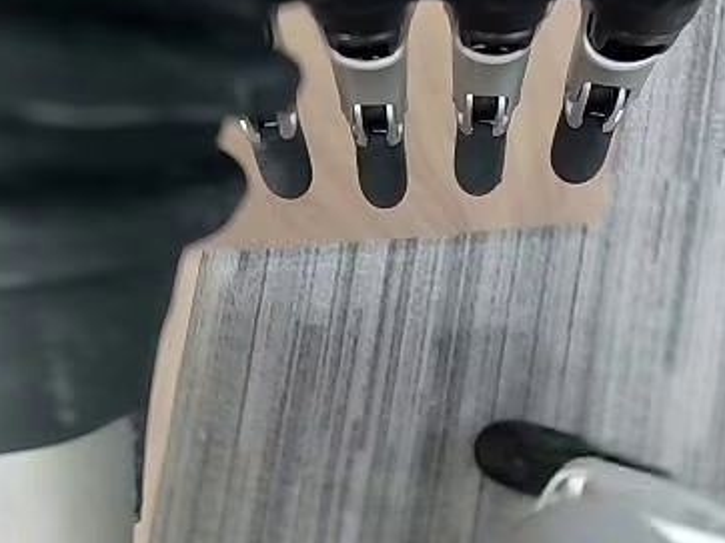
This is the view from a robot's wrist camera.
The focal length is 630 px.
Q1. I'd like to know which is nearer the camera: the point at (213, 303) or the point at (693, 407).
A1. the point at (693, 407)

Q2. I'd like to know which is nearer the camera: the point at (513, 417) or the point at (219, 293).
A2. the point at (513, 417)

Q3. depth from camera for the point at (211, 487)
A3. 65.0 cm

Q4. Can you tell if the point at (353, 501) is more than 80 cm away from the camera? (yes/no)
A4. no

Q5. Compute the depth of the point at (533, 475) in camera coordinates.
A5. 56.6 cm

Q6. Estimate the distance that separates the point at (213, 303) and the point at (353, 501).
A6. 26.1 cm

